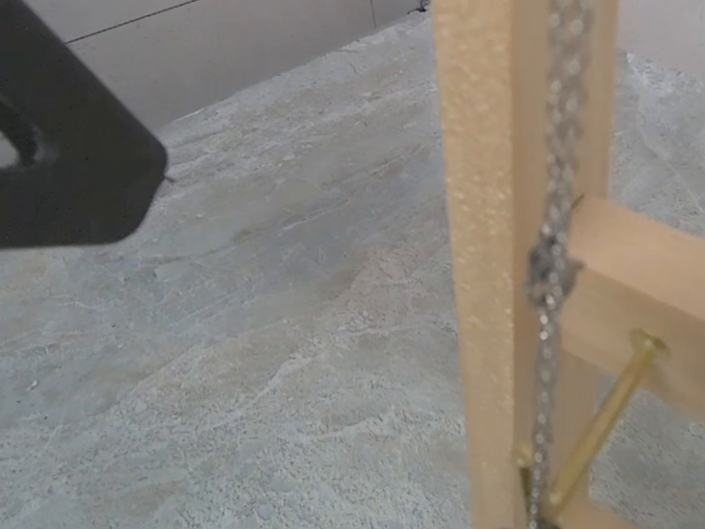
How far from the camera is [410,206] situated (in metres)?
0.41

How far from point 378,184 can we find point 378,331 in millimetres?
120

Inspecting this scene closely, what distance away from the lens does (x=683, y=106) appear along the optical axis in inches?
16.93

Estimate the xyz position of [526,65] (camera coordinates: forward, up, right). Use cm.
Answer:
(7.6, 2.3, 2.1)

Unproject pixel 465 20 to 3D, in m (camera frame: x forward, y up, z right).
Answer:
(0.075, 0.027, 0.014)

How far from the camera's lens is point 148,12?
0.57m

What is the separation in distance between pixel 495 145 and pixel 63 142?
6.1 cm

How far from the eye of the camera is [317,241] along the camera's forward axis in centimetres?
40.7

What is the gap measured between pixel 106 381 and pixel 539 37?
328 millimetres

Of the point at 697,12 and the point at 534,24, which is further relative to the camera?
the point at 697,12

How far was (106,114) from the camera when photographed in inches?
4.11

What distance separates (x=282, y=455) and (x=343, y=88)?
308 mm

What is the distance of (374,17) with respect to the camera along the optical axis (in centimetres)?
67.9

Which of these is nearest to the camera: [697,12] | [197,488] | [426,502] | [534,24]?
[534,24]

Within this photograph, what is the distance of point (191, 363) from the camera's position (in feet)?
1.18

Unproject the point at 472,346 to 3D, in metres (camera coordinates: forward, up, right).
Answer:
(0.114, -0.013, 0.022)

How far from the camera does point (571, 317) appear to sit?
0.338 feet

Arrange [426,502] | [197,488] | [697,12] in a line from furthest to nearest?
1. [697,12]
2. [197,488]
3. [426,502]

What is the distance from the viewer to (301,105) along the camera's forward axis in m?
0.52

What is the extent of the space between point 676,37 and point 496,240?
0.48 metres

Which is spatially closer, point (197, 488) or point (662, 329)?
point (662, 329)
